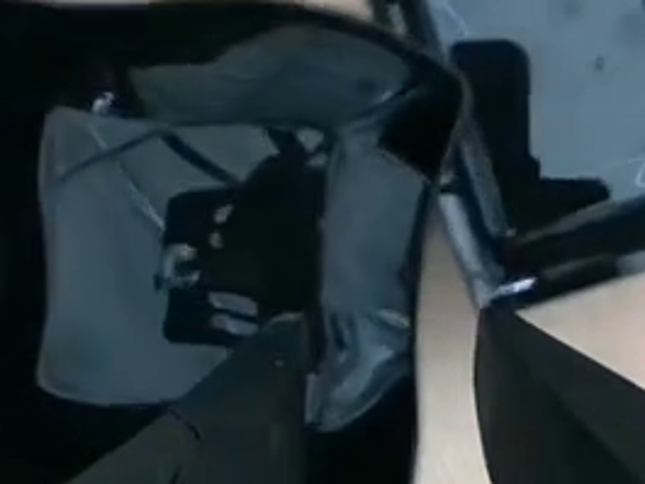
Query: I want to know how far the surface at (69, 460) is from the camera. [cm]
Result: Estimated at 12.0 cm.
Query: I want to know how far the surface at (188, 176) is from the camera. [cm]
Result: Estimated at 12.3 cm.
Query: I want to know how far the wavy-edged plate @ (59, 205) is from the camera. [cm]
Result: Estimated at 12.5 cm.
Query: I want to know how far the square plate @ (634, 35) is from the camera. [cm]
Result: Estimated at 12.2 cm.
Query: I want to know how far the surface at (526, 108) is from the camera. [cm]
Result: Estimated at 12.6 cm.
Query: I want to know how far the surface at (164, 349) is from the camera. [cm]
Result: Estimated at 12.4 cm.
